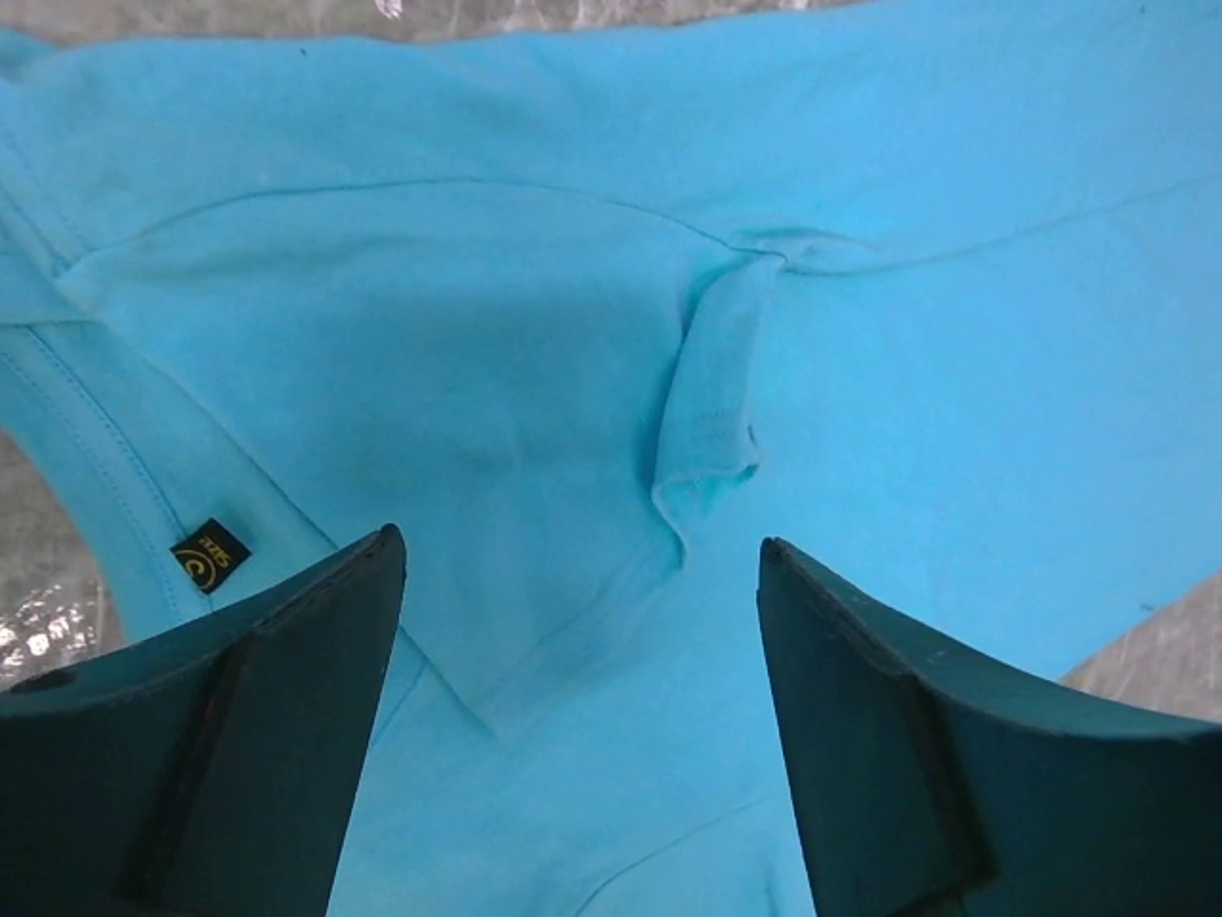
would the small black label @ (210,554) be more than 1.1in across
Return a boolean. -> False
Give me the depth of the teal cloth @ (600,310). -> 9.7in
